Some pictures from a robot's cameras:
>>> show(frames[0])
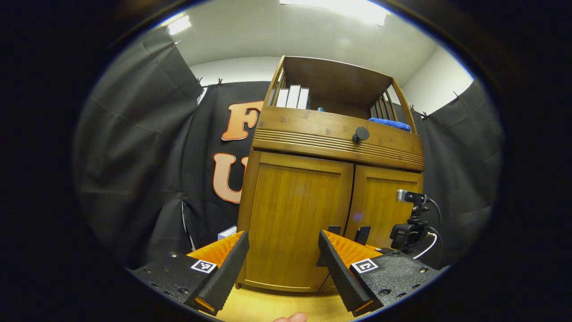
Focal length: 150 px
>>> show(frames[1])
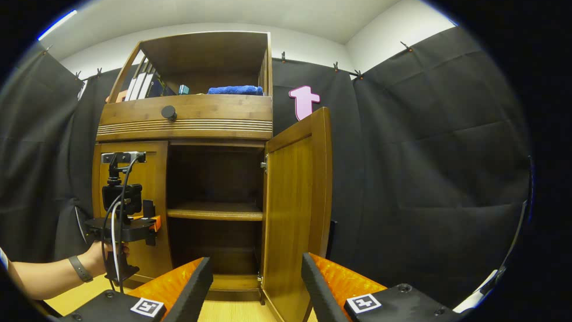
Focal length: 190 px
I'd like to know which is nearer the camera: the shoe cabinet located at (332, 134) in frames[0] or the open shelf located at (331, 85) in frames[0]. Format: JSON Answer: {"result": "shoe cabinet"}
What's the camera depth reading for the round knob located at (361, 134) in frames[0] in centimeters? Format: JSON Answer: {"result_cm": 30.2}
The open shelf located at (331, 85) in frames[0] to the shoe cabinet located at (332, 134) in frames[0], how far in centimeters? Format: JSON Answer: {"result_cm": 50.4}
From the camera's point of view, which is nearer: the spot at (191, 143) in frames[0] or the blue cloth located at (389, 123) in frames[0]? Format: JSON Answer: {"result": "blue cloth located at (389, 123) in frames[0]"}
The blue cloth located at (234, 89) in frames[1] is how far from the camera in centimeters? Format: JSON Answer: {"result_cm": 57.5}
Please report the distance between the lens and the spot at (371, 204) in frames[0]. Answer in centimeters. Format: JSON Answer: {"result_cm": 30.2}
